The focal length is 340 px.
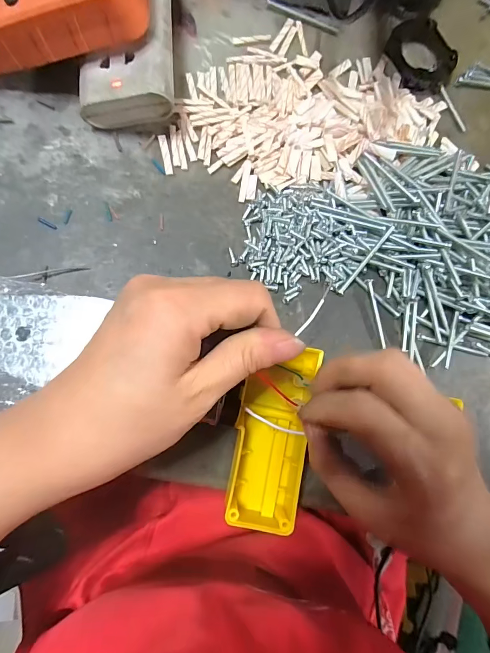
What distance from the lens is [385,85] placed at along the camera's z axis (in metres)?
0.276

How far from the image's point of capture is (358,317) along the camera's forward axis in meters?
0.263

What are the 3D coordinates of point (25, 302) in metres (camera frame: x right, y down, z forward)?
(-0.135, -0.015, 0.207)

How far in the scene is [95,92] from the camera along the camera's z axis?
0.215 m

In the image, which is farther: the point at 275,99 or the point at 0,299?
the point at 275,99

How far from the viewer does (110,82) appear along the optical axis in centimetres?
21.5

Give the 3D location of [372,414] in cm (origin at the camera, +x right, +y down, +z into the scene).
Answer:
(5.8, 4.0, 15.7)

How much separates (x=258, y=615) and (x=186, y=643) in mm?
55

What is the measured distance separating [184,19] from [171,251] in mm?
181

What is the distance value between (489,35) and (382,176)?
0.188 metres

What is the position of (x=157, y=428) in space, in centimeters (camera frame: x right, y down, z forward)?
(-3.5, 4.1, 13.4)

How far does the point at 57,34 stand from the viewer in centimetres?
19.8

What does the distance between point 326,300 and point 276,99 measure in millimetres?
159

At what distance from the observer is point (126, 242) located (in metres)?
0.238

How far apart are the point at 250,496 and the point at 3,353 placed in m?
0.179

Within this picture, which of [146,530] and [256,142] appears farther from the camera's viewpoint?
[146,530]

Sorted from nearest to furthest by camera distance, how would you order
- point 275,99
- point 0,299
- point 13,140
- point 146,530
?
point 0,299 < point 13,140 < point 275,99 < point 146,530

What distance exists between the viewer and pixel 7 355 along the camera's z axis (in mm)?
200

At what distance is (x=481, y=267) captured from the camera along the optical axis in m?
0.249

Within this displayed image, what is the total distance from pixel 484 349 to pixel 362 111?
0.684 ft

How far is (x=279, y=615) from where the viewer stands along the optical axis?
7.82 inches

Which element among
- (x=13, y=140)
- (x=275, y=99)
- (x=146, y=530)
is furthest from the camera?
(x=146, y=530)

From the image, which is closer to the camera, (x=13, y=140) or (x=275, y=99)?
(x=13, y=140)
